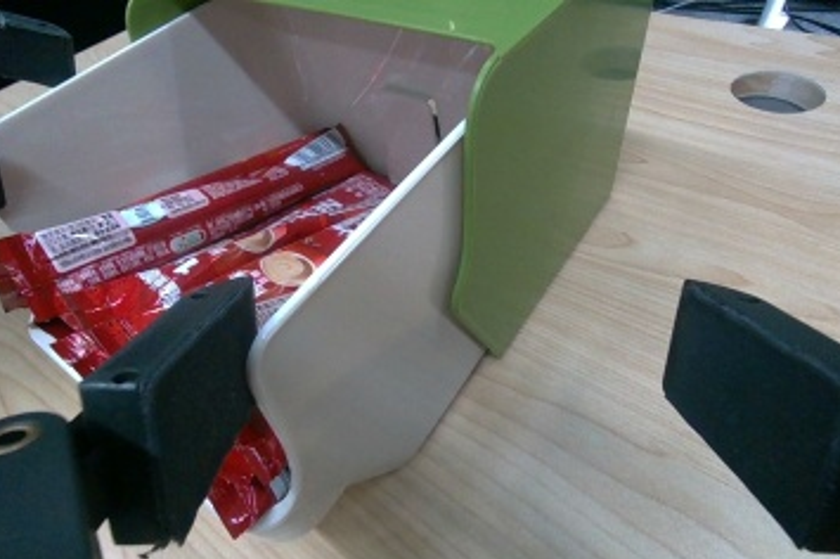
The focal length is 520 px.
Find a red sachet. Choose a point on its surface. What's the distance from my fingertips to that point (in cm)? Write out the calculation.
Where the fingertips would meet: pixel (451, 313), depth ≈ 11.2 cm
Red sachet: pixel (65, 256), depth ≈ 16.4 cm
Ahead = object depth − fingertip depth = 16.4 − 11.2 = 5.2 cm
Right of the fingertips ≈ -12.0 cm
Down from the fingertips ≈ -1.5 cm
Total distance = √(ahead² + right² + down²) = √(5.2² + (-12.0)² + (-1.5)²) = 13.2 cm
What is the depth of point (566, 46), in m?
0.141
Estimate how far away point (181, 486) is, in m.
0.065
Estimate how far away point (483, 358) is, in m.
0.212
